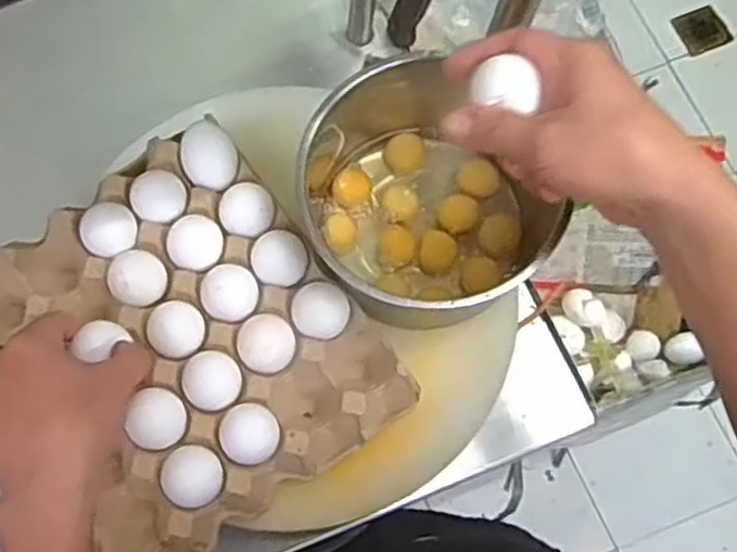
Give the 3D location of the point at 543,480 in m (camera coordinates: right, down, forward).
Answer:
(0.342, 0.412, 1.506)

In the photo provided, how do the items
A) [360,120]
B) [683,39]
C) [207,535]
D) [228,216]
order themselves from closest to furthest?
[207,535], [228,216], [360,120], [683,39]

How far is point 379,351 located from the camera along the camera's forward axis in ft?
1.813

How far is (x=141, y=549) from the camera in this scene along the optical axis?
1.601ft

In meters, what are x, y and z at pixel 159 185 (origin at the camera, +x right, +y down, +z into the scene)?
(-0.161, -0.068, 0.560)

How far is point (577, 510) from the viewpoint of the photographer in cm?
148.8

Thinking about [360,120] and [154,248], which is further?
[360,120]

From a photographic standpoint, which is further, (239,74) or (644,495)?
(644,495)

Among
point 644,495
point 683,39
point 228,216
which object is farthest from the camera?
point 683,39

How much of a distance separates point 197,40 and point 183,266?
355mm

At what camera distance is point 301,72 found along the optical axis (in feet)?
2.524

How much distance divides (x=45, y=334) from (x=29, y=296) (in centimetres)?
12.6

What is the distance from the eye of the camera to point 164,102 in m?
0.798

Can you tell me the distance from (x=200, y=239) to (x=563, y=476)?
115.0cm

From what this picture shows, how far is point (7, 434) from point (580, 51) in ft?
1.221

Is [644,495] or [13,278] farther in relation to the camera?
[644,495]

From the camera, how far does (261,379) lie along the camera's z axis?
520mm

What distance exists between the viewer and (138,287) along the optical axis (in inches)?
20.84

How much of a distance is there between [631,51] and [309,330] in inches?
60.26

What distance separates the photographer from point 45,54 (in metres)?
0.765

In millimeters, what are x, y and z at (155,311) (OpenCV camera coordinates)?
(-158, 26, 532)

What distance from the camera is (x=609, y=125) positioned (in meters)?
0.407

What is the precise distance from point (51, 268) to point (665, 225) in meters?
0.426
